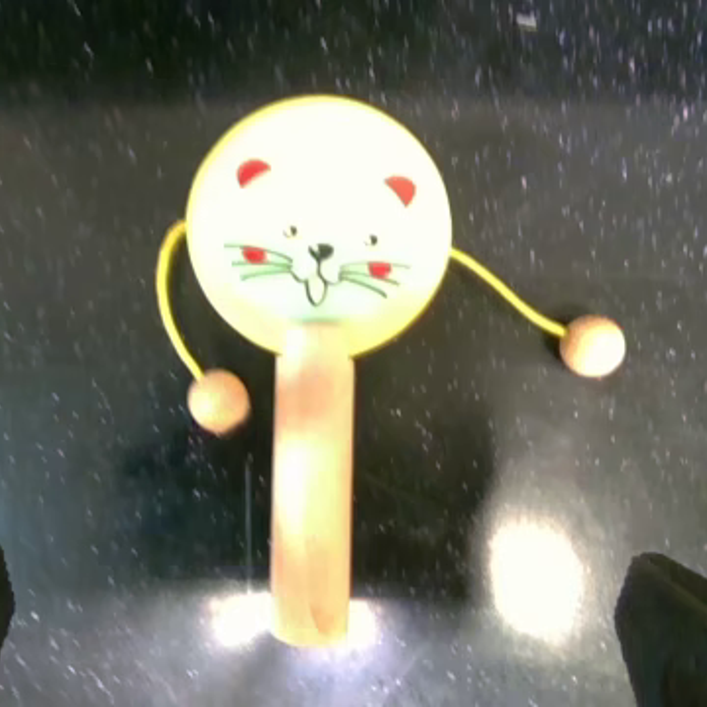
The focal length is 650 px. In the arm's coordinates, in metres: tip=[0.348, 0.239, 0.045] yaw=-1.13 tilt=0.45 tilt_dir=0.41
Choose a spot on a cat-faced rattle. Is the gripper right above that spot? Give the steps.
Cat-faced rattle: pixel (315, 228)
Where the gripper would land: (315, 521)
Error right in the picture ≈ -0.001 m
Error up in the picture ≈ 0.054 m
Picture right, in the arm's axes = (cos(yaw), sin(yaw)) = (cos(-1.13), sin(-1.13)) = (0.427, -0.904)
Picture up, in the arm's axes = (-sin(yaw), cos(yaw)) = (0.904, 0.427)
Move = error right * picture right + error up * picture up = -0.001 * (0.427, -0.904) + 0.054 * (0.904, 0.427) = (0.048, 0.024) m
Target = tip + move = (0.348, 0.239) + (0.048, 0.024) = (0.396, 0.263) m
Distance to move = sqrt(0.048^2 + 0.024^2) = 0.054 m
Lined up (within 0.02 m)? 0.054 >= 0.02, so no
